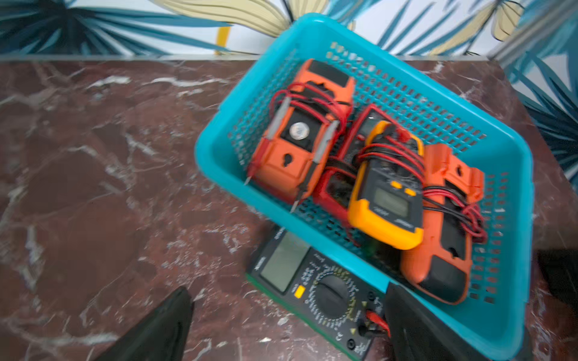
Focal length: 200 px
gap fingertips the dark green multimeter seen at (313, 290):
17.0 centimetres
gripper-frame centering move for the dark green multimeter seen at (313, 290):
right: 3.0 centimetres and down: 13.5 centimetres
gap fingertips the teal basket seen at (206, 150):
14.7 centimetres
